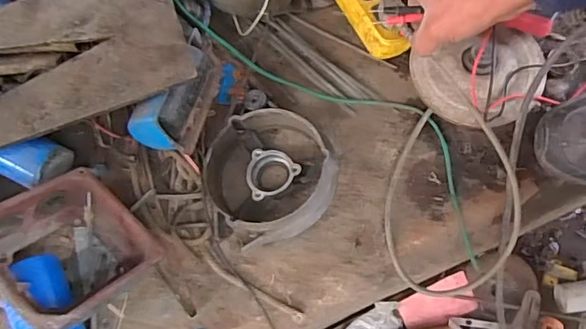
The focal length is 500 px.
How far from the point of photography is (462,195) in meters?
0.52

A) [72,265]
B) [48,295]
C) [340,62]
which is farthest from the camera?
[340,62]

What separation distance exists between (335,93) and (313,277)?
0.648 feet

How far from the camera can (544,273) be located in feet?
1.99

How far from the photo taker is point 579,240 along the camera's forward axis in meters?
0.62

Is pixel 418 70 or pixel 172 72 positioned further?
pixel 418 70

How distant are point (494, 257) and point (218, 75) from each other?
1.282 feet

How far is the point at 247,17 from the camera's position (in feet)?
1.84

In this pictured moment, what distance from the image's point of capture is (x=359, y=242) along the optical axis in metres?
0.50

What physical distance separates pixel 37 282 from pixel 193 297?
0.13 meters

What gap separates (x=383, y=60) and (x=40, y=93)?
1.132 ft

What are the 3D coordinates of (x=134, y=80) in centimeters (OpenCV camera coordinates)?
(-14.5, -7.8, 47.6)

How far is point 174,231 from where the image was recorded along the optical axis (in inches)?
19.76

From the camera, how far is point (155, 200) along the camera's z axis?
505mm

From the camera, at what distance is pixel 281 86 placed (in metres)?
0.55

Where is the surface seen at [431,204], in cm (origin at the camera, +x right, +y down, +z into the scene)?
(14.6, 4.2, 51.3)

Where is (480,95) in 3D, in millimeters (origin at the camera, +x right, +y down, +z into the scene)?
(200, -74, 513)

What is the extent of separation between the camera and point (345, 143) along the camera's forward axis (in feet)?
1.73

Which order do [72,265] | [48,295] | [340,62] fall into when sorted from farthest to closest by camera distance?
[340,62] → [72,265] → [48,295]

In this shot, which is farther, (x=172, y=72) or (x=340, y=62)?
(x=340, y=62)

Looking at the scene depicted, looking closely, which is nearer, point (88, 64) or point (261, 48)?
point (88, 64)

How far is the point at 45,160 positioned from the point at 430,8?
1.262 feet

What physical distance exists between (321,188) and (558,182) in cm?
27.0
